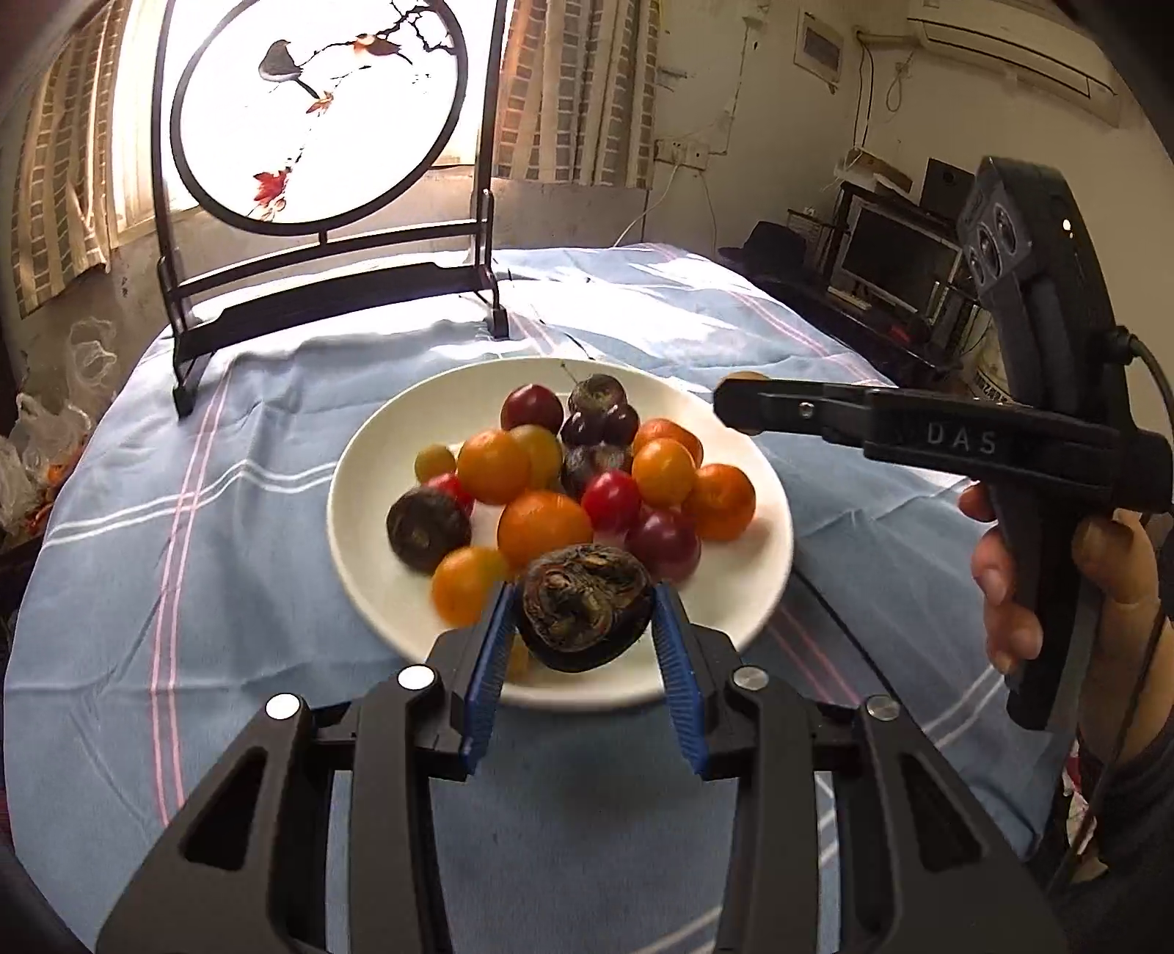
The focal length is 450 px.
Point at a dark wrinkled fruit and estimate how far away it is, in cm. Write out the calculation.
Location: (583, 615)
Endpoints: (520, 634), (648, 576)
Apparent span = √((648 − 520)² + (634 − 576)²) = 141 px
Physical span ≈ 3.6 cm
Distance from the camera = focal length × physical span / apparent span = 450 × 3.6 / 141 = 11.5 cm
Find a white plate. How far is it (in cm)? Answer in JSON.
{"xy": [367, 588], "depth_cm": 17.9}
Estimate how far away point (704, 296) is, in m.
0.602
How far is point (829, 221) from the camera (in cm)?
132.3
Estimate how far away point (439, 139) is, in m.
0.347
